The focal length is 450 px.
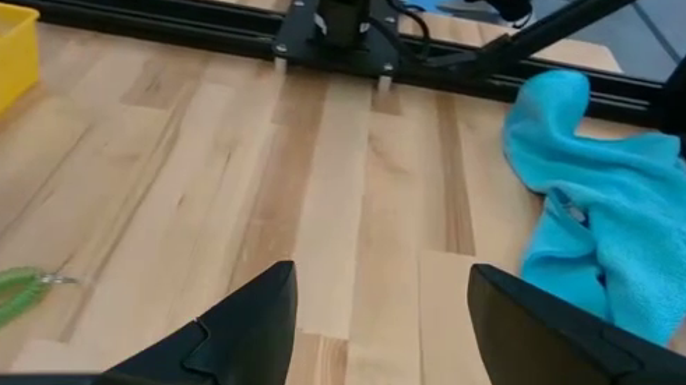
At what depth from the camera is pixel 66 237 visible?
29.5 cm

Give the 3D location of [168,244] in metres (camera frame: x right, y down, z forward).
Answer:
(-0.117, 0.035, 0.302)

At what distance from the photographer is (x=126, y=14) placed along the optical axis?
0.47m

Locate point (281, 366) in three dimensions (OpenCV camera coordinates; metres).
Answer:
(-0.012, 0.034, 0.089)

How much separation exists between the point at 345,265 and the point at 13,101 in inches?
12.38

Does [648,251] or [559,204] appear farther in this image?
[559,204]

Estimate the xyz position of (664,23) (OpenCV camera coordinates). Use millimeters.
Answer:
(2125, -1122, 2956)

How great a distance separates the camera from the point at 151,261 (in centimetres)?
29.2

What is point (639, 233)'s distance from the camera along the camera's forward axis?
307 mm

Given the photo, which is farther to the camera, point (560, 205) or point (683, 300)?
point (560, 205)

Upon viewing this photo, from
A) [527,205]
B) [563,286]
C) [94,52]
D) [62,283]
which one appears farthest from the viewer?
[94,52]

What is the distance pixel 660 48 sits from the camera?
2680 millimetres

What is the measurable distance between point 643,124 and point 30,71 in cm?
60.2

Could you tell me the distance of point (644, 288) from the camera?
28.0 cm

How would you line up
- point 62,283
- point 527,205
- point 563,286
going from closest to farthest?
1. point 62,283
2. point 563,286
3. point 527,205

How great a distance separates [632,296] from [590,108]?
0.27 metres

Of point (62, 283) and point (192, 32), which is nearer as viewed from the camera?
point (62, 283)

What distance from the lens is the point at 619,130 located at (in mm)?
477

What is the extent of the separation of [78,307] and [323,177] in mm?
190

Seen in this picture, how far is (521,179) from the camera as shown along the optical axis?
1.290ft

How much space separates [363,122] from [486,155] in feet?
0.39

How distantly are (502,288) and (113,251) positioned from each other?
273 mm

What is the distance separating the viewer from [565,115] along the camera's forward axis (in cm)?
37.4
